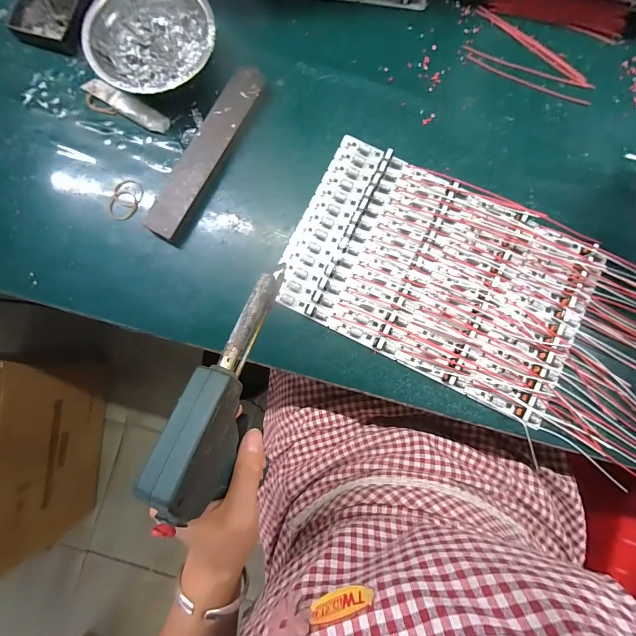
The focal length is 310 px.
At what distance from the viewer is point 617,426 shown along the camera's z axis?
11.84 inches

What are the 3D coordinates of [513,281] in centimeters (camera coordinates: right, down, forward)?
(19.8, -3.7, 31.6)

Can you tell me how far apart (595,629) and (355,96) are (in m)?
0.444

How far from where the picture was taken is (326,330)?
0.314 m

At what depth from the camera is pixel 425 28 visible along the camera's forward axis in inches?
13.62

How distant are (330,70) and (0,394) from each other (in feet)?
2.818

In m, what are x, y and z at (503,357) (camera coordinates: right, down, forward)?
(0.182, 0.039, 0.305)

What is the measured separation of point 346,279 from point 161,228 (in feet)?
0.629

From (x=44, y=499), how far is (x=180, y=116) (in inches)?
38.94

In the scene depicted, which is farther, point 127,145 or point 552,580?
point 127,145

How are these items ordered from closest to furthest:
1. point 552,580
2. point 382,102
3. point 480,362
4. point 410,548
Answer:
1. point 552,580
2. point 410,548
3. point 480,362
4. point 382,102

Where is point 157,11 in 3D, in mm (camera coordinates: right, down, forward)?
(-170, -325, 331)

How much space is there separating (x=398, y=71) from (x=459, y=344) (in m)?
0.302

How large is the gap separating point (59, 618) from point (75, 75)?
61.73 inches

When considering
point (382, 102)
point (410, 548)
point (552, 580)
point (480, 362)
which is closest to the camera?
point (552, 580)

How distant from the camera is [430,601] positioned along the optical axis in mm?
178

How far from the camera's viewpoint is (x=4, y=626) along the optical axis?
41.09 inches

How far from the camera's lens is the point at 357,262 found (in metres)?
0.320

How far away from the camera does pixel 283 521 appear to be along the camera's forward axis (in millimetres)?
390

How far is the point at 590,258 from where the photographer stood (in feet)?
1.015

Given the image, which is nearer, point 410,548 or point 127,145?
point 410,548

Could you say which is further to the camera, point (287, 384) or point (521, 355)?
point (287, 384)

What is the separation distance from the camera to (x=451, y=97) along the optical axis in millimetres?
340
